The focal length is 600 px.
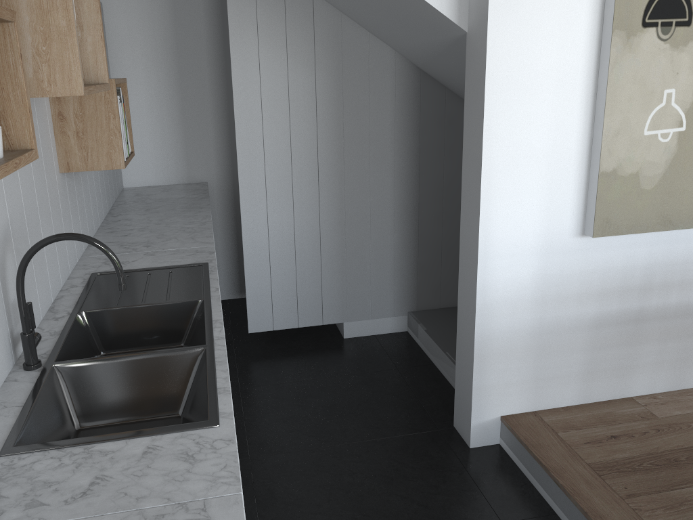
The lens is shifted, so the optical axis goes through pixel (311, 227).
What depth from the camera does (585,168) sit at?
2.39 metres

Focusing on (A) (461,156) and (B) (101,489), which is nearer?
(B) (101,489)

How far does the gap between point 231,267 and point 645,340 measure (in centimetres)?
270

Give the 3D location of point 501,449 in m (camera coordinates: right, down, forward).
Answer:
(0.83, 0.97, 2.61)

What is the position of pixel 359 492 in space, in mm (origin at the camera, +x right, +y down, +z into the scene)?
(190, 1053, 2380)

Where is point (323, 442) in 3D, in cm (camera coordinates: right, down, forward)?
(6, 97, 271)

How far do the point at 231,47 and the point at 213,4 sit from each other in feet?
3.02

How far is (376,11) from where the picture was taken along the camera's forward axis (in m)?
2.81

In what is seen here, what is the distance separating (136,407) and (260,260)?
191 centimetres

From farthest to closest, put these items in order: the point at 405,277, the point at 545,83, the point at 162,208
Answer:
the point at 405,277 → the point at 162,208 → the point at 545,83

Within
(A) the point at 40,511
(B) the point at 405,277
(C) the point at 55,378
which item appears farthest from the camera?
(B) the point at 405,277

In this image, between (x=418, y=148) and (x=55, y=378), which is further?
(x=418, y=148)

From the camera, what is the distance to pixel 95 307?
200cm

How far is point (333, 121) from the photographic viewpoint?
3377 millimetres

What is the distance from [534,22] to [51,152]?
184 centimetres

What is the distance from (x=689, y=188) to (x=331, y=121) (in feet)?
5.80

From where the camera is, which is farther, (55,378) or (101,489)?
(55,378)

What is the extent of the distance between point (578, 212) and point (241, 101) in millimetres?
1797

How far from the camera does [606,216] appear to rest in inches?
94.4

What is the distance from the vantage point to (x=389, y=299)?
3721mm

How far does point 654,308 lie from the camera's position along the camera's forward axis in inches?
103

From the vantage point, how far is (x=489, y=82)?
223 centimetres

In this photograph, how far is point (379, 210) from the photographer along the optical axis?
3562 millimetres
